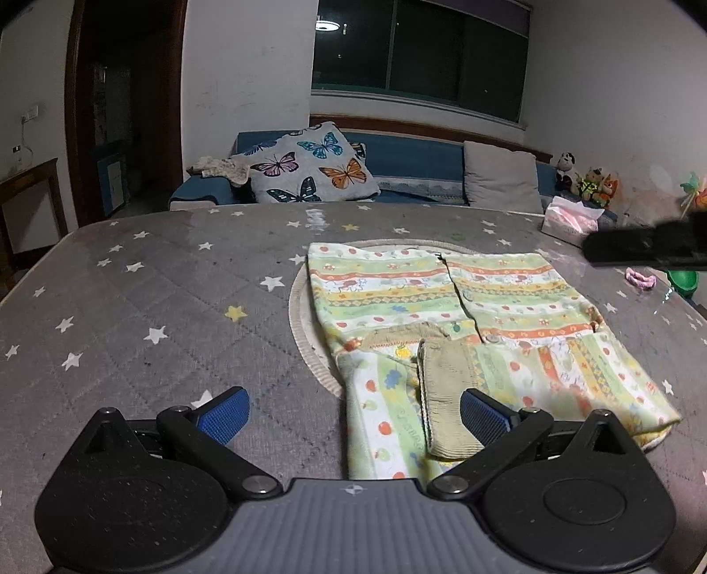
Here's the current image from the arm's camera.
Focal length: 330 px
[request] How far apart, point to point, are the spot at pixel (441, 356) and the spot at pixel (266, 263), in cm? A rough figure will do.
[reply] 23 centimeters
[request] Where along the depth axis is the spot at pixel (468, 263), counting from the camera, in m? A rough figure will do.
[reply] 0.41 meters
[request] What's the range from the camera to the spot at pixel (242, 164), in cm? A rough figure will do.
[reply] 141 centimeters
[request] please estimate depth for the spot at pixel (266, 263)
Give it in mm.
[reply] 365 millimeters
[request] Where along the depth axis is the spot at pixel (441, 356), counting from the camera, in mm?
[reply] 237 millimeters
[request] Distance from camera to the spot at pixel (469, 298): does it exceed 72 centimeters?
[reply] no
